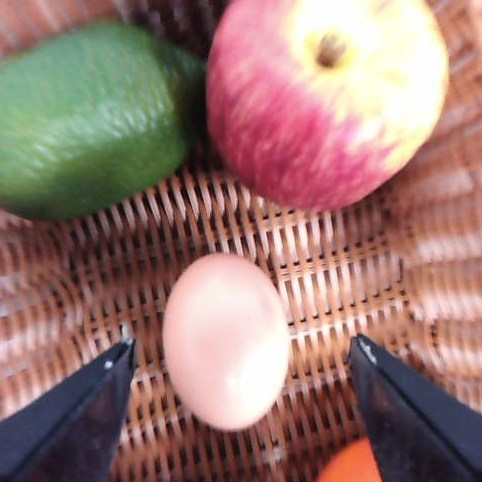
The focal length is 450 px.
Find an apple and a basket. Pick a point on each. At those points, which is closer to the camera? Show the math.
Apple: at (325, 89), depth ≈ 11.6 cm
Basket: at (437, 266), depth ≈ 17.0 cm
Comparison: 11.6 < 17.0
Closer: apple
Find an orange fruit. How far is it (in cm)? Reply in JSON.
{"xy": [353, 464], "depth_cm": 15.5}
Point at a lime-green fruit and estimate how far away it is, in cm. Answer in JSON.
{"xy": [79, 121], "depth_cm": 13.3}
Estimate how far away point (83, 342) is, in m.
0.18
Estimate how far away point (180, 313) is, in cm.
14.9
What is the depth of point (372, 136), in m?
0.12
